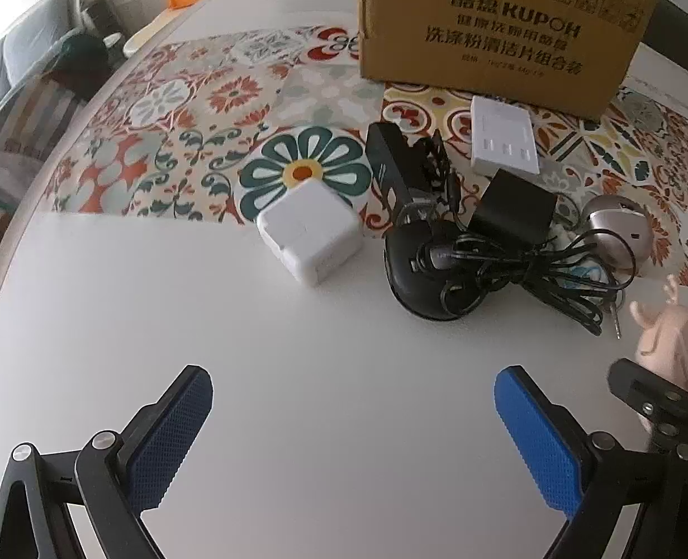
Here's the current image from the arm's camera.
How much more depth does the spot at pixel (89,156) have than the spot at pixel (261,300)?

7.2 centimeters

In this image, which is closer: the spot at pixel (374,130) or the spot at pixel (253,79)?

the spot at pixel (374,130)

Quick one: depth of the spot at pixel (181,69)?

30.7 centimeters

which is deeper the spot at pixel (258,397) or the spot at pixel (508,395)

the spot at pixel (258,397)

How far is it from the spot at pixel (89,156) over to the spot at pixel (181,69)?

14.4 centimeters

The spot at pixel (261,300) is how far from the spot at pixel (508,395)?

13.5 centimeters

